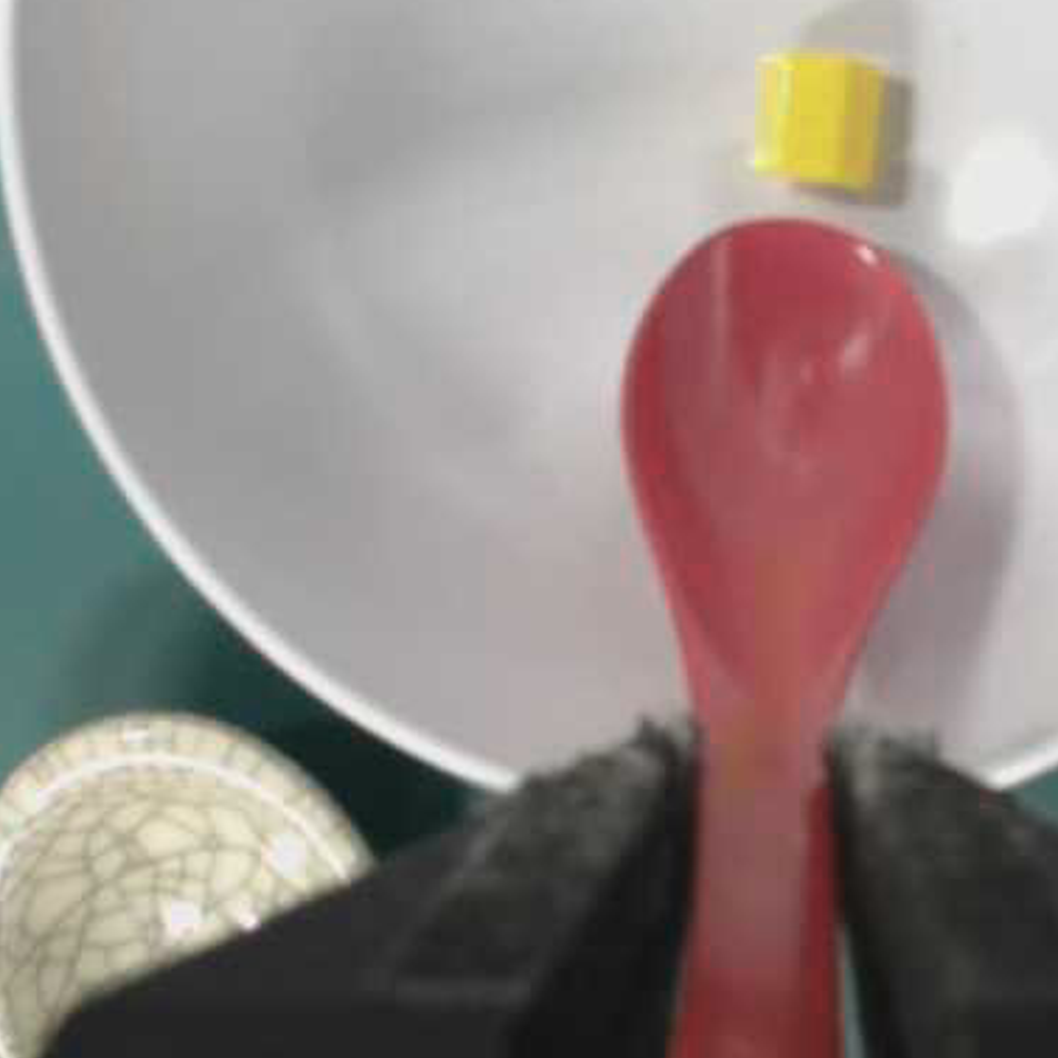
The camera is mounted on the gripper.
The real-world width of the yellow block is close to 1.5 cm.
Between the bowl at x=346, y=231 and the spoon at x=739, y=514, the one that comes first in depth is the spoon.
The distance from the camera to the yellow block comes out to 21.5 cm.
